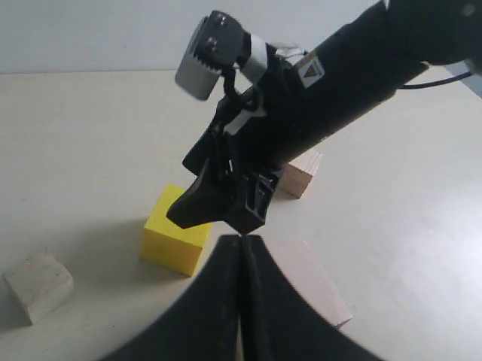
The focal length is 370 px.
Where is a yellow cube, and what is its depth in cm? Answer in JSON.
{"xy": [174, 233], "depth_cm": 35.4}
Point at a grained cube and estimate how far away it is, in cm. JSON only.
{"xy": [301, 172], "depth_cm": 48.0}
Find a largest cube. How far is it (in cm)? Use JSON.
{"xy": [316, 281], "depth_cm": 33.3}
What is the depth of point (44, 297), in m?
0.312
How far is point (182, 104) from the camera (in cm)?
59.4
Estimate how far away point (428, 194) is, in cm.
59.0
